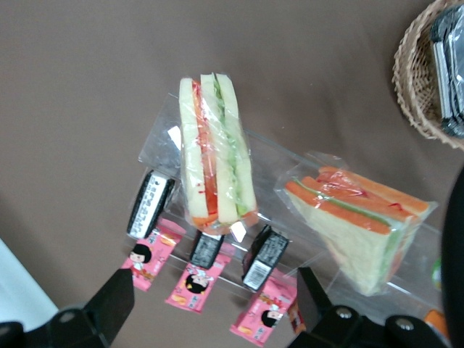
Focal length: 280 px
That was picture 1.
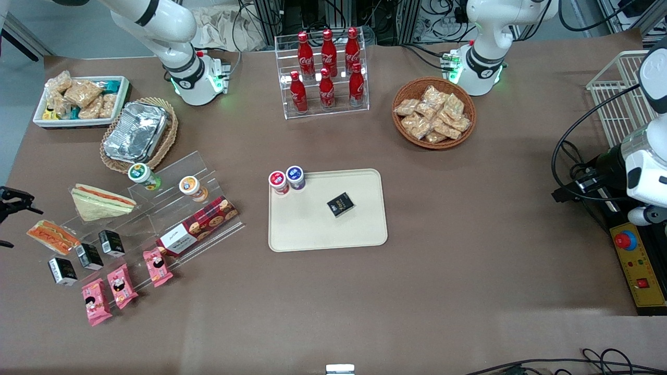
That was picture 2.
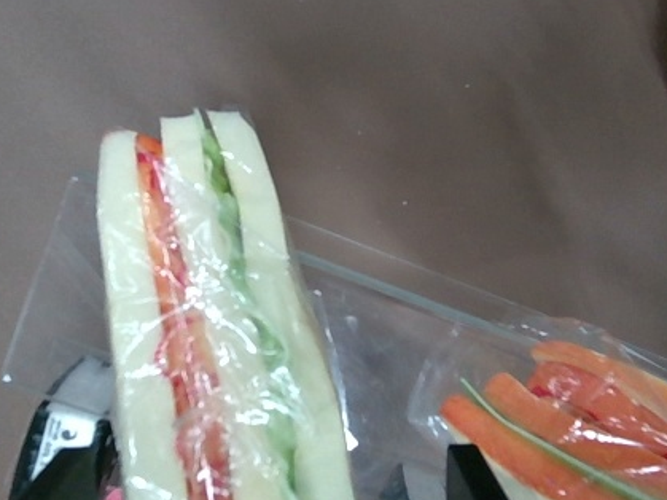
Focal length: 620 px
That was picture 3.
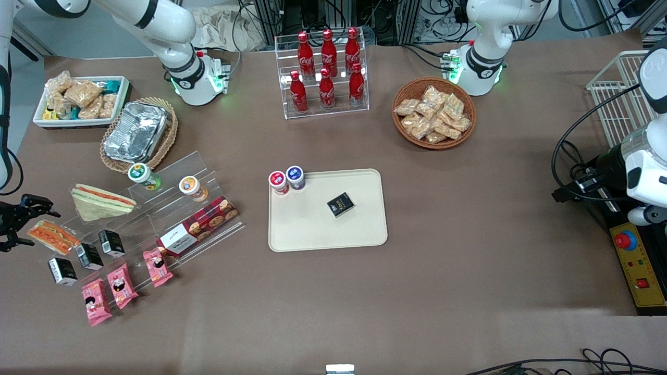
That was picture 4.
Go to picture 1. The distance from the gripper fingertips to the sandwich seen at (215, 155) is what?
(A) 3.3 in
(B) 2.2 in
(A)
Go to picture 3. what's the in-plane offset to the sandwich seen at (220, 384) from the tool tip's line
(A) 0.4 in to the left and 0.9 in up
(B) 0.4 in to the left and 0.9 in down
(A)
